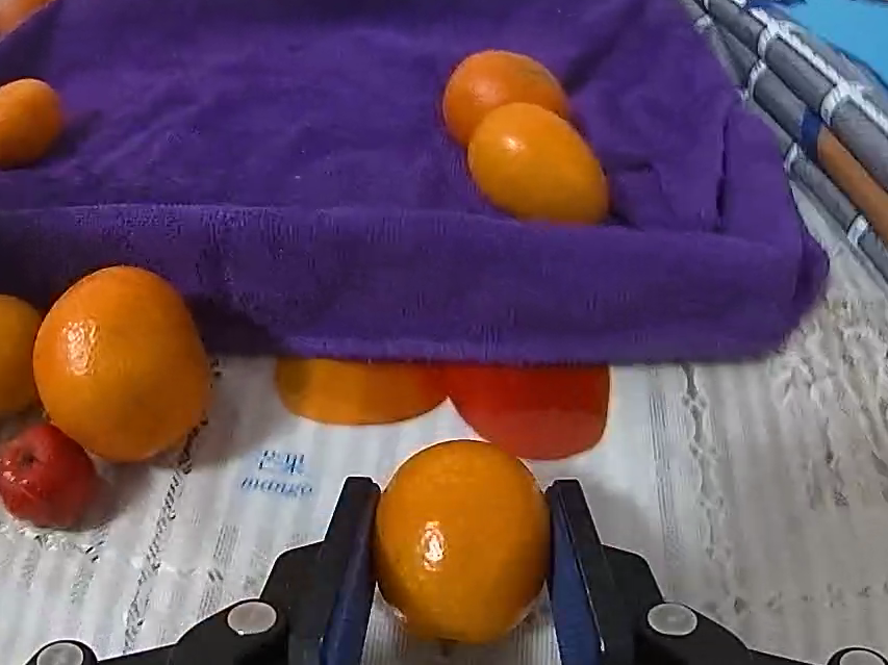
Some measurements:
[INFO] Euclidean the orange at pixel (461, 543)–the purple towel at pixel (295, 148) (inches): 6.4
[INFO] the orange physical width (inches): 1.1
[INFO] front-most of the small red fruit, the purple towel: small red fruit
